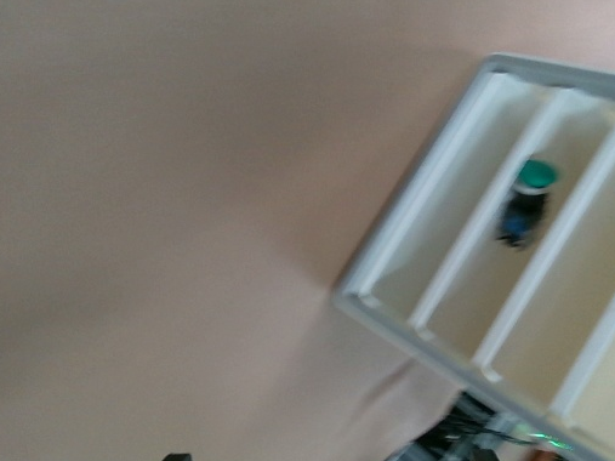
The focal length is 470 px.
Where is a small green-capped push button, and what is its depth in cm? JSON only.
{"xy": [527, 198], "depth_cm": 41.5}
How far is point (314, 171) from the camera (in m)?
0.369
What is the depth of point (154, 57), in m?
0.248
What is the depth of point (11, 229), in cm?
23.6
